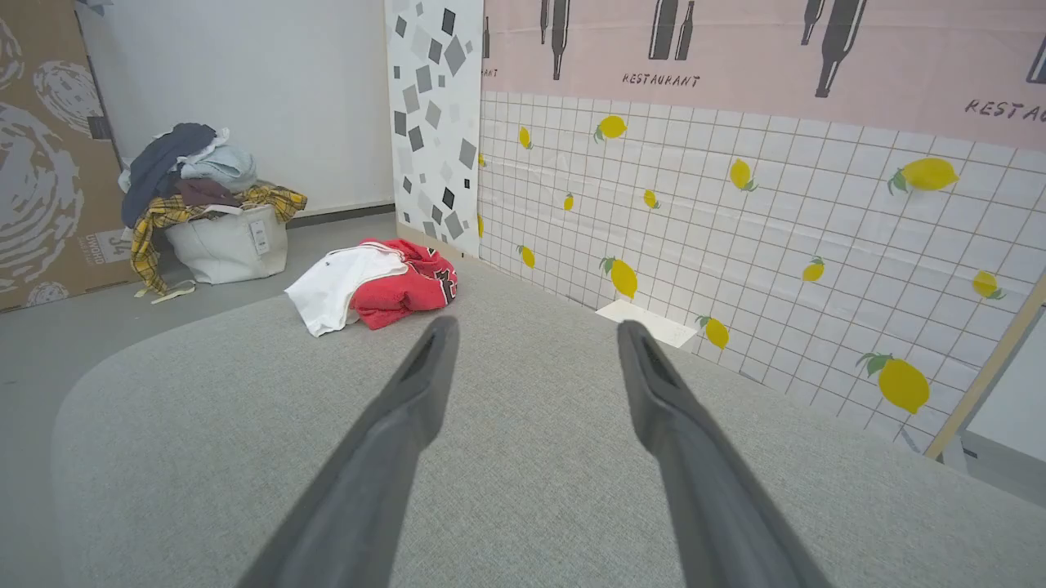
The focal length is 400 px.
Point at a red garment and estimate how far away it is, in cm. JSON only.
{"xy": [390, 296], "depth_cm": 44.1}
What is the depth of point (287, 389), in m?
0.359
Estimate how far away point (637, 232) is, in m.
0.981
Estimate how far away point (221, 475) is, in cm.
28.3
